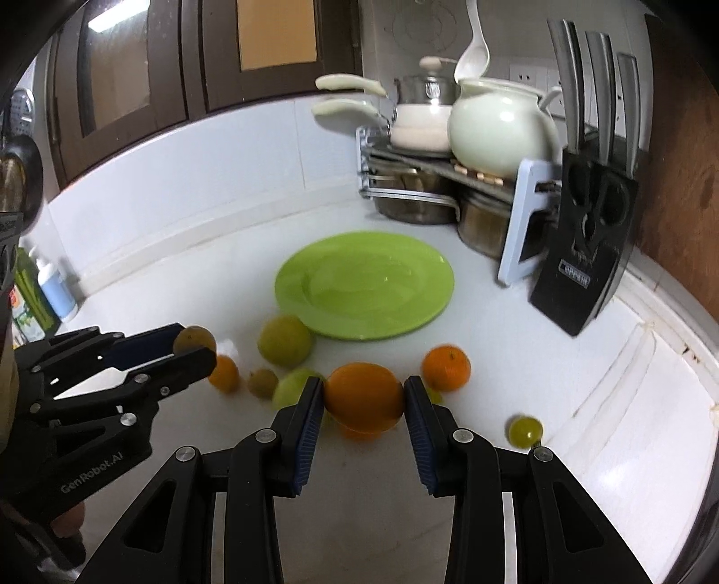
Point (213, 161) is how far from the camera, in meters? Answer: 0.429m
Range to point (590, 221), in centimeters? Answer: 19.7cm
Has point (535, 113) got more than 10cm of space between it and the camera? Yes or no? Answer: Yes
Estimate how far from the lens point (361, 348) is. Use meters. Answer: 0.276m
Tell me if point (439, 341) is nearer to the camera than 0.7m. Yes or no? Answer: Yes
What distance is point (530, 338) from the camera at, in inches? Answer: 10.6in
